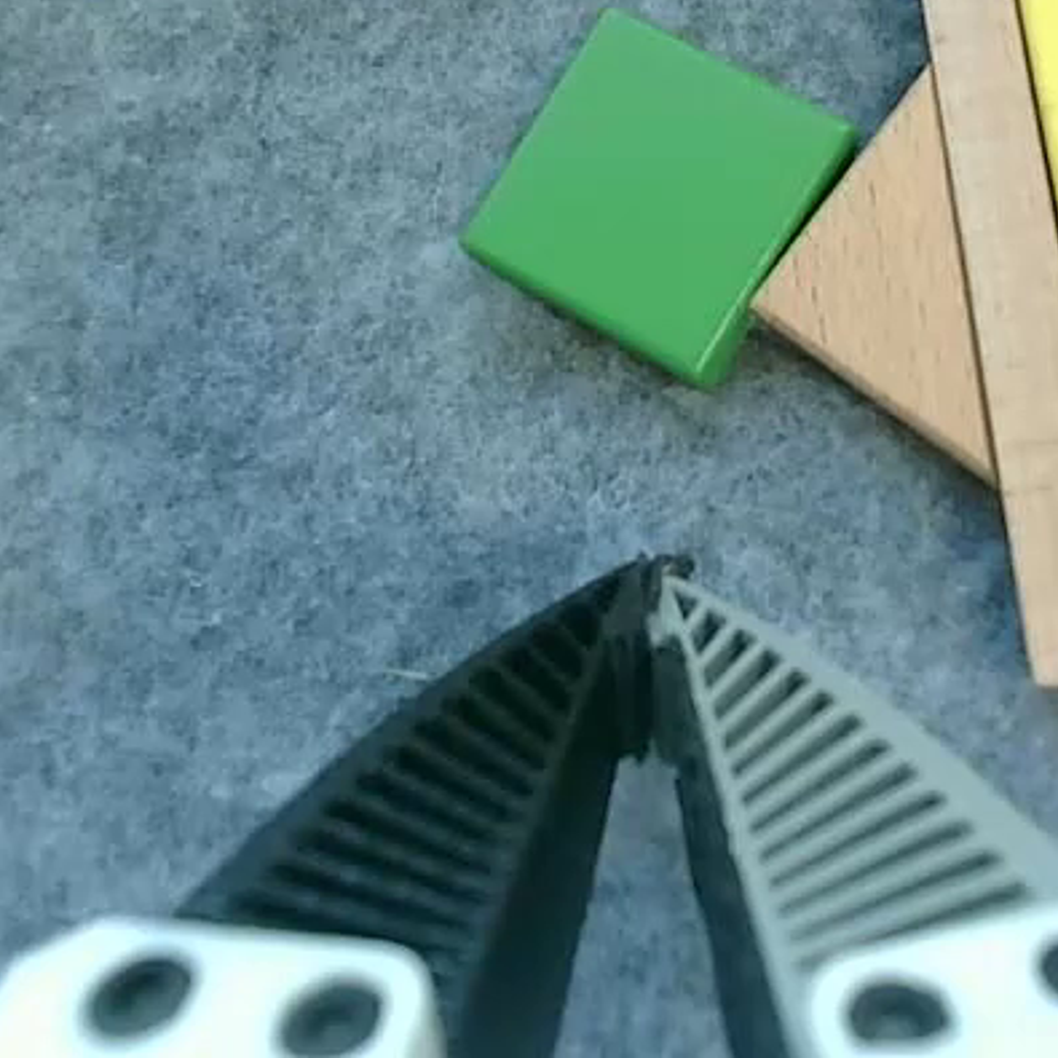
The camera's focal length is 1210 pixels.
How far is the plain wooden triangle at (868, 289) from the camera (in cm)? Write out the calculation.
Actual size: about 2.4 cm
Opposite edges: (753, 307), (962, 275)
Size in pixels = sqrt((962 - 753)^2 + (307 - 275)^2) = 211 px
Depth = focal length * actual size / size in pixels = 1210 * 2.4 / 211 = 13.8 cm
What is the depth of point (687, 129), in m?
0.145
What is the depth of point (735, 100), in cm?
14.5
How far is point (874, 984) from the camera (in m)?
0.075
